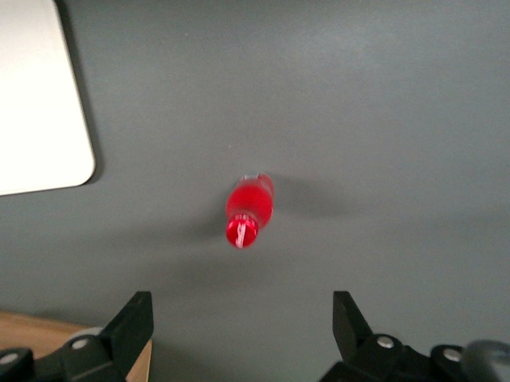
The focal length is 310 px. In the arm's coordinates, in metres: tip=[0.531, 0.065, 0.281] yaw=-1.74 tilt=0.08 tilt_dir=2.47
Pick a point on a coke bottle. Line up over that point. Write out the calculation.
Coke bottle: pixel (249, 208)
Where the gripper would land: (252, 228)
Offset right in the image ≈ -0.005 m
Offset up in the image ≈ 0.010 m
Image right, in the arm's axes = (cos(yaw), sin(yaw)) = (cos(-1.74), sin(-1.74)) = (-0.168, -0.986)
Image up, in the arm's axes = (-sin(yaw), cos(yaw)) = (0.986, -0.168)
Move = offset right × image right + offset up × image up = -0.005 × (-0.168, -0.986) + 0.010 × (0.986, -0.168) = (0.011, 0.003) m
Target = tip + move = (0.531, 0.065) + (0.011, 0.003) = (0.542, 0.068) m
Length of the move = √(0.011² + 0.003²) = 0.011 m
Lined up to begin with (within 0.02 m)? 0.011 < 0.02, so yes
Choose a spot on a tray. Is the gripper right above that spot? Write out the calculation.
Tray: pixel (40, 103)
Where the gripper would land: (252, 228)
Offset right in the image ≈ -0.295 m
Offset up in the image ≈ 0.124 m
Image right, in the arm's axes = (cos(yaw), sin(yaw)) = (cos(-1.74), sin(-1.74)) = (-0.168, -0.986)
Image up, in the arm's axes = (-sin(yaw), cos(yaw)) = (0.986, -0.168)
Move = offset right × image right + offset up × image up = -0.295 × (-0.168, -0.986) + 0.124 × (0.986, -0.168) = (0.172, 0.270) m
Target = tip + move = (0.531, 0.065) + (0.172, 0.270) = (0.703, 0.335) m
Length of the move = √(0.172² + 0.270²) = 0.320 m
Lined up (within 0.02 m)? 0.320 ≥ 0.02, so no
